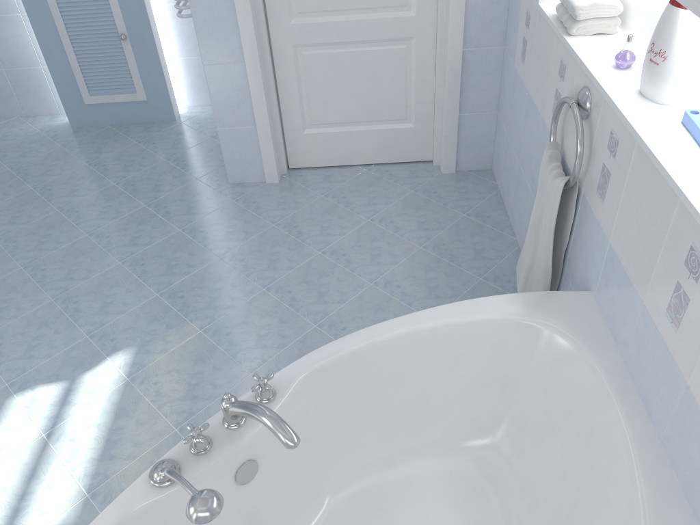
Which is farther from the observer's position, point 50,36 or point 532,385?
point 50,36

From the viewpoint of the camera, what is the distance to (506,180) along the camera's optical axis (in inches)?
116

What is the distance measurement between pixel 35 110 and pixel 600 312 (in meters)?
3.88

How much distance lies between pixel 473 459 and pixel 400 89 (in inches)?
75.6

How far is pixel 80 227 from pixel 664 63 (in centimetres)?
269

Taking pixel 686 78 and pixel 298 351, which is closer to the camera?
pixel 686 78

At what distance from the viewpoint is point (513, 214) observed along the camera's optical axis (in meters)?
2.85

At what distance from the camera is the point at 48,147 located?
3.78m

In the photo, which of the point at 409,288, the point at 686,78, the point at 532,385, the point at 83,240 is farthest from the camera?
the point at 83,240

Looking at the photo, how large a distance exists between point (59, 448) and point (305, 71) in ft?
6.62

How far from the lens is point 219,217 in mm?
3089

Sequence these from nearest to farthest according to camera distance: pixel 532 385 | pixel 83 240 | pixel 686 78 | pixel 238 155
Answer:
pixel 686 78 → pixel 532 385 → pixel 83 240 → pixel 238 155

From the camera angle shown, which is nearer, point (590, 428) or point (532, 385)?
point (590, 428)

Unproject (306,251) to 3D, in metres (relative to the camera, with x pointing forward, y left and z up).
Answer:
(2.83, 0.20, 0.05)

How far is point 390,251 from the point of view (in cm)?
279

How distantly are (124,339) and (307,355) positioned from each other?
1.07 metres

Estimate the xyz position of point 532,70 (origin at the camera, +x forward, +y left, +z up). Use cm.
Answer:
(241, -72, 76)

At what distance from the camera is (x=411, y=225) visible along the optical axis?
9.62 ft

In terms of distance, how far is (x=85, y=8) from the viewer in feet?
11.5

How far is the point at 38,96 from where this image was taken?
405 cm

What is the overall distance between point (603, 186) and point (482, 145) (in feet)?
4.92

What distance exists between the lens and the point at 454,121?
3.07m

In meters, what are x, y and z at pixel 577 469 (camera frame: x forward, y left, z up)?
(1.63, -0.61, -0.56)
